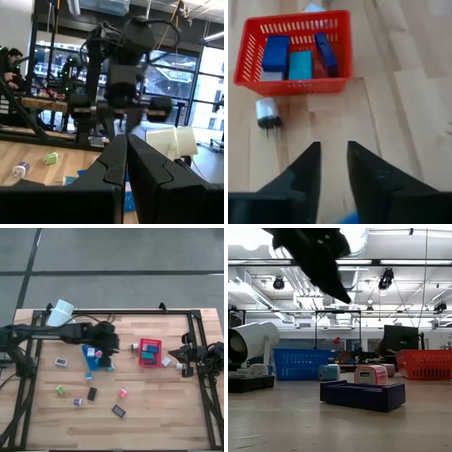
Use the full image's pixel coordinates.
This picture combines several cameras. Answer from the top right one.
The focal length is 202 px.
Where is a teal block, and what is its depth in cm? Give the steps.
Location: (299, 65)
Endpoints: (289, 65), (311, 65)
Size in the image = 311 - 289 = 22 px
Physical size ≈ 3.3 cm
Distance from the camera = focal length * physical size / size in the image = 202 * 3.3 / 22 = 30.3 cm
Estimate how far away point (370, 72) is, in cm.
30.1
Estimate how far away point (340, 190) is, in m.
0.249
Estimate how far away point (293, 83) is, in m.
0.254
